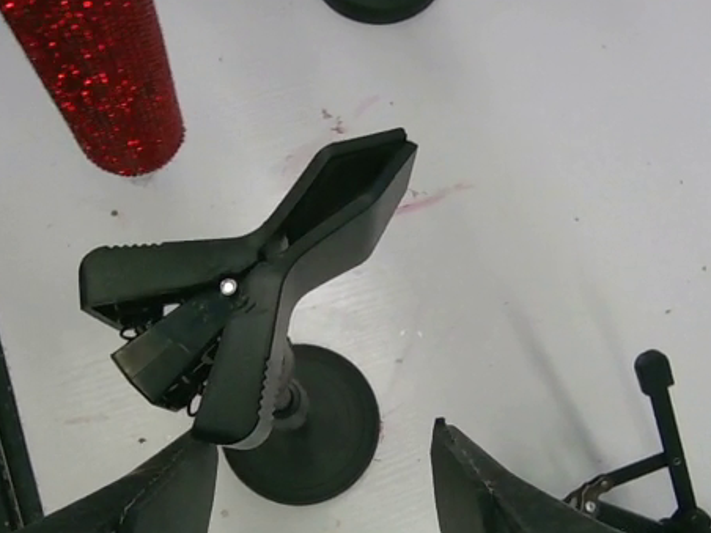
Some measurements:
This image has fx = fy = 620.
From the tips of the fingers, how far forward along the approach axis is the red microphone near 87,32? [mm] 77 millimetres.
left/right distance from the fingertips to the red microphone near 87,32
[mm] Left: 57 millimetres.
